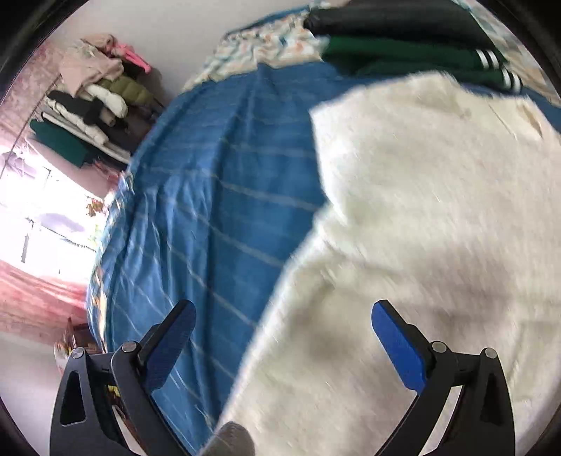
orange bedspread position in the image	Can't see any orange bedspread.
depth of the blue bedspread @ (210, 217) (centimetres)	28.0
